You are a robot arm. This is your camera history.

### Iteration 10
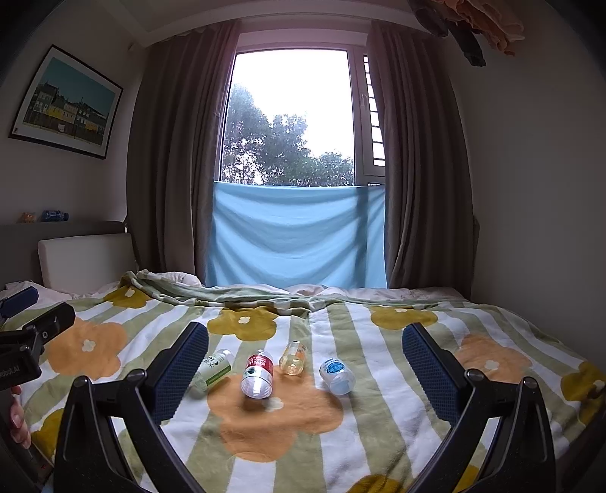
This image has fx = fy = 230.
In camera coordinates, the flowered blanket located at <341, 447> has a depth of 11 inches.

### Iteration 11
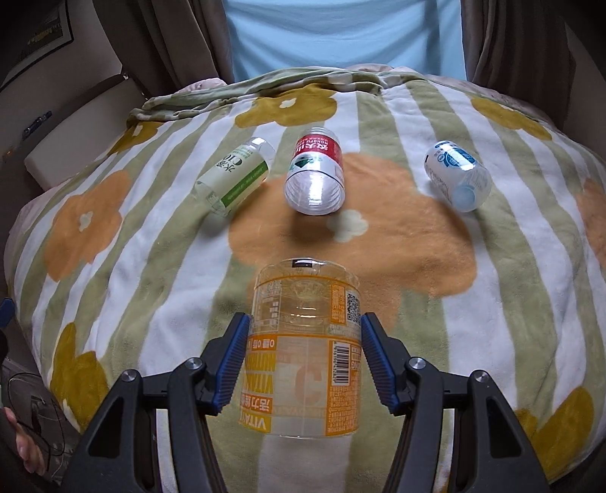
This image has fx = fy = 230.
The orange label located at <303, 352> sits 3 inches from the camera.

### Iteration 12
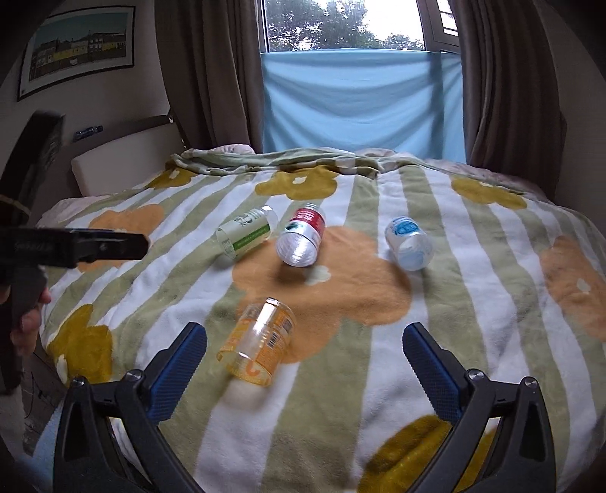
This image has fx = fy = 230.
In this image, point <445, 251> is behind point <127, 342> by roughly 4 inches.
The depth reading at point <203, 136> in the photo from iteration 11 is 17 inches.
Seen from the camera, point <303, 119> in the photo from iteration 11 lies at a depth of 16 inches.
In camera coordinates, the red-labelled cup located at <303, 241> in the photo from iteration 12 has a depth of 13 inches.
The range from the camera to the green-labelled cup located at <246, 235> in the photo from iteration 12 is 15 inches.
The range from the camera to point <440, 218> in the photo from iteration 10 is 45 inches.
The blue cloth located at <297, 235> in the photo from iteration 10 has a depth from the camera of 53 inches.
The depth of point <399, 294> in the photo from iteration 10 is 43 inches.
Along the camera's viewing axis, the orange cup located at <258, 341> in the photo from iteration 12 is 8 inches out.
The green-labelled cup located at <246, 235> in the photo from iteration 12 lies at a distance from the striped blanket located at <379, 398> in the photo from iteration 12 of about 12 inches.
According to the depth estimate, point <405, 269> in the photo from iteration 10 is 46 inches from the camera.
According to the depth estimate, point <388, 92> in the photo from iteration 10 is 41 inches from the camera.
